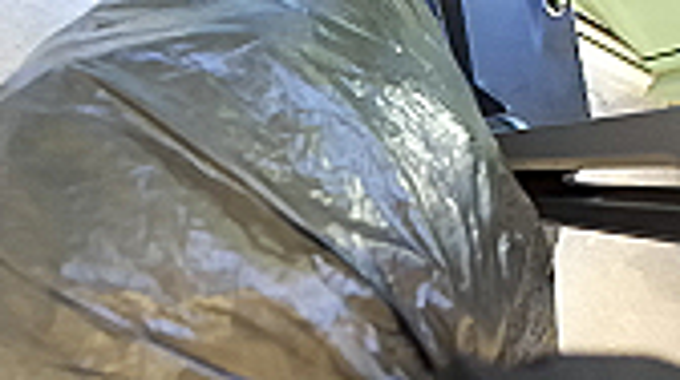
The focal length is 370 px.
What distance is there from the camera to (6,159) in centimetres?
12.8

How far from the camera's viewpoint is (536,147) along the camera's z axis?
236mm

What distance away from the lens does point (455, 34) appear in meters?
0.525

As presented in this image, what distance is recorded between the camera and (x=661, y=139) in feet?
0.602

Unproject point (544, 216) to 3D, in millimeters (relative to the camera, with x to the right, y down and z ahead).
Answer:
(142, 18, 255)

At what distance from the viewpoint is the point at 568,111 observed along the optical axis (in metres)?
0.571

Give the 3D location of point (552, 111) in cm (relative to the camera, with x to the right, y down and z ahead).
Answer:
(32.1, -12.0, 55.4)

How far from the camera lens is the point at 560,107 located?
565 millimetres

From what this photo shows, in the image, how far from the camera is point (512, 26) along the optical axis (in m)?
0.547

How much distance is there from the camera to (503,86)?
52.1cm

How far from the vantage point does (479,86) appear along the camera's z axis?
0.509 meters

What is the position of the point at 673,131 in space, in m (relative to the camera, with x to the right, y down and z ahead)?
(0.162, -0.029, 0.178)
